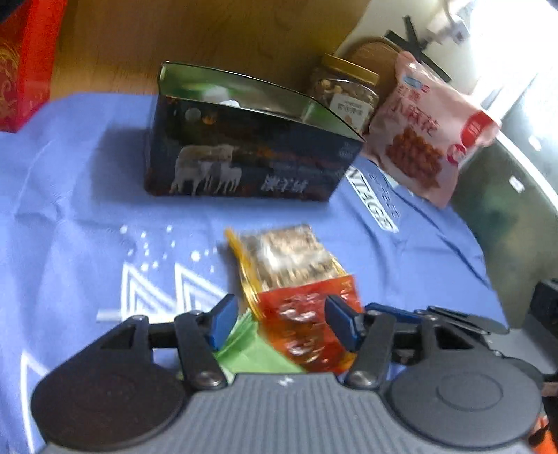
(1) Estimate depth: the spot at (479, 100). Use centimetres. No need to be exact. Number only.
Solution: 44
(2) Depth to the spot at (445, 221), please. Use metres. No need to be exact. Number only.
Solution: 0.41
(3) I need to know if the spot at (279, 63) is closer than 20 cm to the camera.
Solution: no
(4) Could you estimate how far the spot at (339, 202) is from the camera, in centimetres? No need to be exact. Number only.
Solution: 29
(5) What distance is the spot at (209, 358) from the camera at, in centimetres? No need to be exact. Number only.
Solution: 7
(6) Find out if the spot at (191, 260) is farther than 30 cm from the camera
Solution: no
